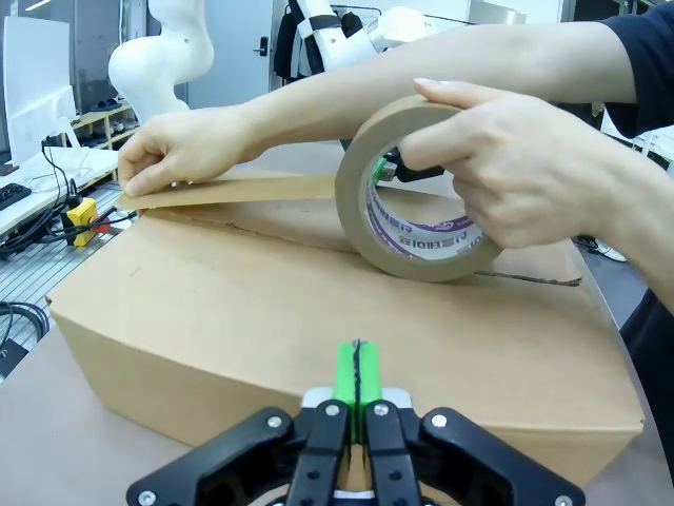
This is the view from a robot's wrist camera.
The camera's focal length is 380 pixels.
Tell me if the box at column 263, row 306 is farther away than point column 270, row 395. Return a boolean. True
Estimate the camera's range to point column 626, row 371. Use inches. The camera is separated from point column 626, row 371 by 6.8 inches.
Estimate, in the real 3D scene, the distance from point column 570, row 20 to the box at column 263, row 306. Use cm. Point column 570, row 20 and the box at column 263, row 306 sit about 422.8 centimetres from each other.
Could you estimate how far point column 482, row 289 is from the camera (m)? From the lens, point column 482, row 289 is about 0.232 metres away.
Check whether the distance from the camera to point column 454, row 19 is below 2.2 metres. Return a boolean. False
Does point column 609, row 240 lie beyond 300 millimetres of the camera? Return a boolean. False
